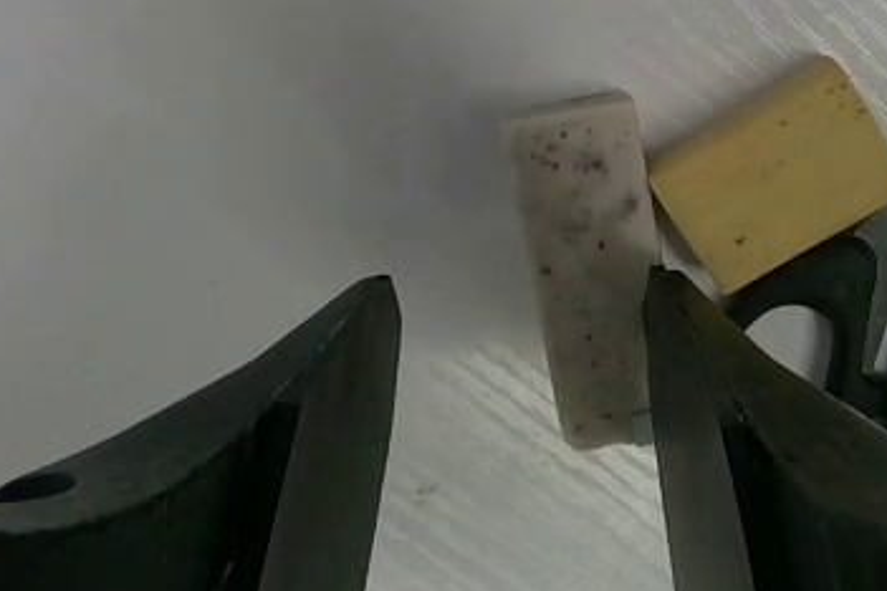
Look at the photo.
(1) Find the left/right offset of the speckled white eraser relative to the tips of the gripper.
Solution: right: 1.0 cm
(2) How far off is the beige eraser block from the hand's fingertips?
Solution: 4.2 cm
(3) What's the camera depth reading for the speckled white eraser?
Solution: 15.3 cm
